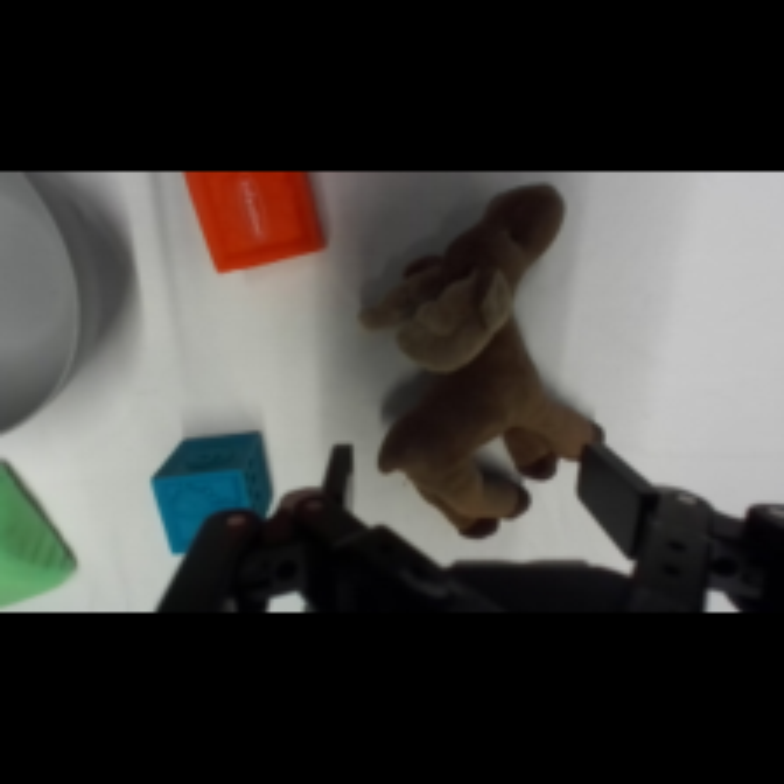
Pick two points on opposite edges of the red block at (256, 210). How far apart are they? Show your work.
True size ≈ 5.7 cm
Endpoints: (200, 225), (312, 197)
Size in pixels = √((312 - 200)² + (225 - 197)²) = 115 px
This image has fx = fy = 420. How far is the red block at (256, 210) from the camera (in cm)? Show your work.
Depth = focal length · true size / size in pixels = 420 · 5.7 / 115 = 20.8 cm
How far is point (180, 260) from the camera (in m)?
0.263
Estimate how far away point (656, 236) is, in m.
0.276
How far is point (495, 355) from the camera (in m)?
0.240
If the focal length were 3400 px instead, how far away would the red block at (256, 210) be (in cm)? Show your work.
Depth = focal length · true size / size in pixels = 3400 · 5.7 / 115 = 168.5 cm
